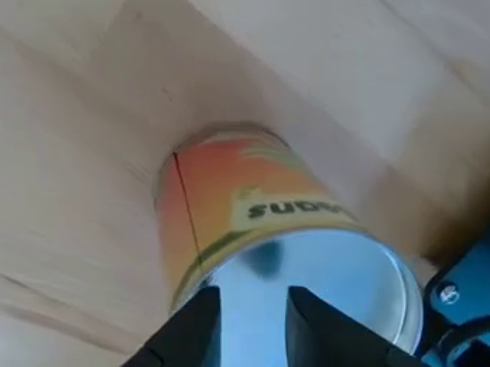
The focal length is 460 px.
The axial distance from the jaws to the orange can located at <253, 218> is 1.3 cm.
